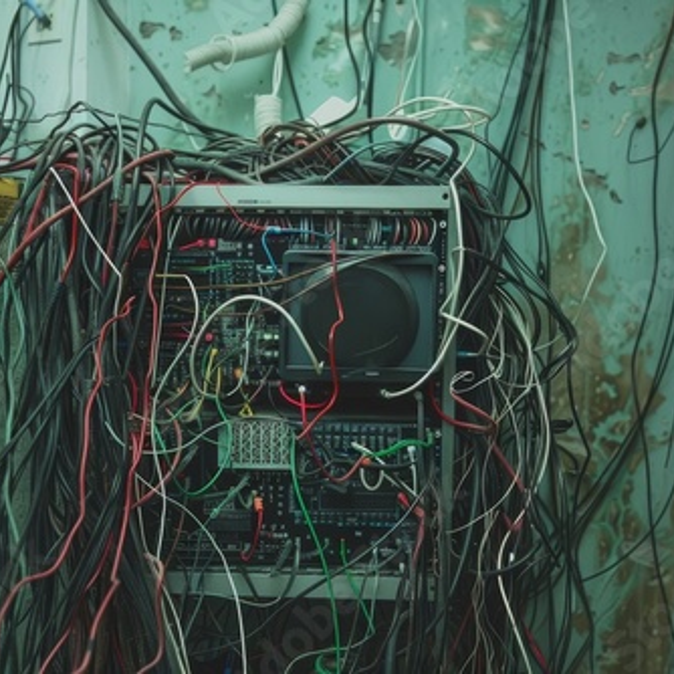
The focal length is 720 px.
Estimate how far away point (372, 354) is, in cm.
118.7
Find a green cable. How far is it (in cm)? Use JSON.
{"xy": [354, 584], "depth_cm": 122.6}
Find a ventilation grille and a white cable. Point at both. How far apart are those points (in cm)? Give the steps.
Ventilation grille: pixel (257, 444), depth ≈ 123.2 cm
White cable: pixel (446, 301), depth ≈ 120.6 cm
Difference in the image plane ≈ 40.3 cm
Depth difference = 123.2 - 120.6 = 2.6 cm
Total distance = sqrt(difference in the image plane^2 + depth difference^2) = sqrt(40.3^2 + 2.6^2) = 40.4 cm
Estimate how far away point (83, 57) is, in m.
1.52
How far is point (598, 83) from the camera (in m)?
1.59
